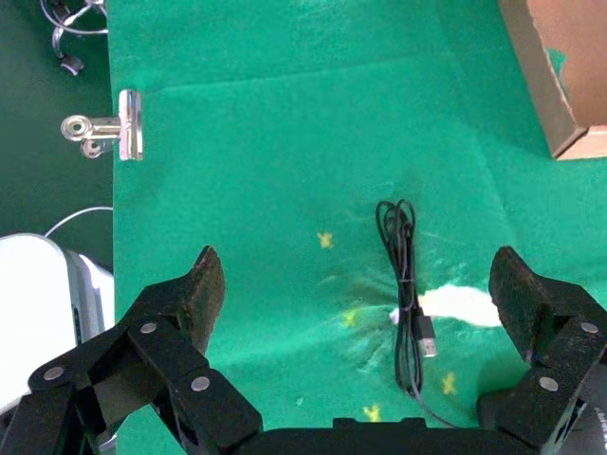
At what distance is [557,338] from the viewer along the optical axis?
89mm

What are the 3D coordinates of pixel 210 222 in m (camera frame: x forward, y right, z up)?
(0.357, -0.079, 0.004)

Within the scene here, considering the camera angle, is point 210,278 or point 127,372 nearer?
point 127,372

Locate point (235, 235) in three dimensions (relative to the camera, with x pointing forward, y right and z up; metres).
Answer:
(0.353, -0.057, -0.007)

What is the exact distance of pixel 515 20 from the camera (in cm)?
41.1

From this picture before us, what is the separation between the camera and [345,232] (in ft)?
1.161

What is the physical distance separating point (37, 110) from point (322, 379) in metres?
1.103

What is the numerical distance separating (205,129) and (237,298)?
0.527 feet

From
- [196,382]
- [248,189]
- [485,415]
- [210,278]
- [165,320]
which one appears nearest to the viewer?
[196,382]

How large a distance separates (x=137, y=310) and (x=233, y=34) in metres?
0.384

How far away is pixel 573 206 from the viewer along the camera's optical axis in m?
0.364

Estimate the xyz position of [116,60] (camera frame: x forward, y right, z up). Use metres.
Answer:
(0.412, -0.181, 0.162)

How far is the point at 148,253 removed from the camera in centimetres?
34.8

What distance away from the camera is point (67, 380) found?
8.7cm

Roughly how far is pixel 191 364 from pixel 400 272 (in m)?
0.271

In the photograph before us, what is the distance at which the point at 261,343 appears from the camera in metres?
0.323

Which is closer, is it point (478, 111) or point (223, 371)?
point (223, 371)

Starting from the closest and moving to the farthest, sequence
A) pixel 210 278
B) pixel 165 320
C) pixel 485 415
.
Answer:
pixel 165 320
pixel 210 278
pixel 485 415

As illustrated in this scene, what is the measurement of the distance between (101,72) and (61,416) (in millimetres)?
1242

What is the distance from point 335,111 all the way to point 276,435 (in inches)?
14.16

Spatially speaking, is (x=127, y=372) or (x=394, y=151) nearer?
(x=127, y=372)

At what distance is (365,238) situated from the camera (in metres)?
0.352

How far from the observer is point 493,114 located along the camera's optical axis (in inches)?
15.59
